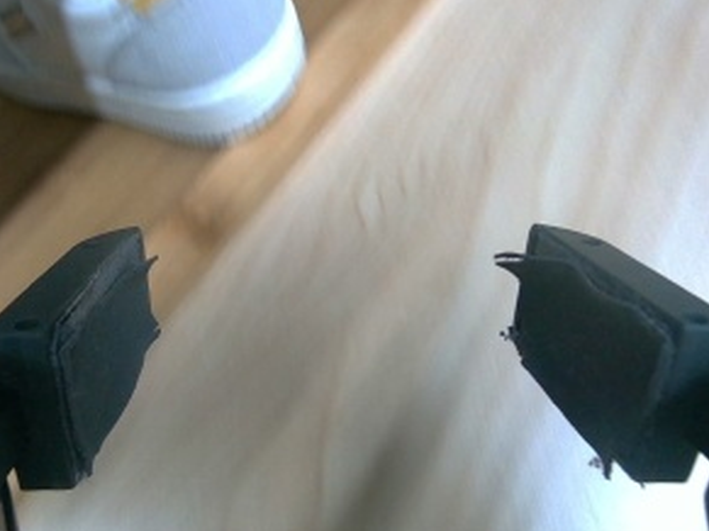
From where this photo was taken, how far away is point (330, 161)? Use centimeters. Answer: 18.3 centimeters from the camera.
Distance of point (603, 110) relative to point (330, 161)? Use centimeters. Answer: The distance is about 9.2 centimeters.
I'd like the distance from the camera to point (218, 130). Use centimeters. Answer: The depth is 17.0 centimeters.
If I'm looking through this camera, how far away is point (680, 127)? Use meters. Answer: That's 0.180 meters.
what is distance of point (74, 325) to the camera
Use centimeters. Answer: About 7.3 centimeters.
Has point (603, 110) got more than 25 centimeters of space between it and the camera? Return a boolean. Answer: False
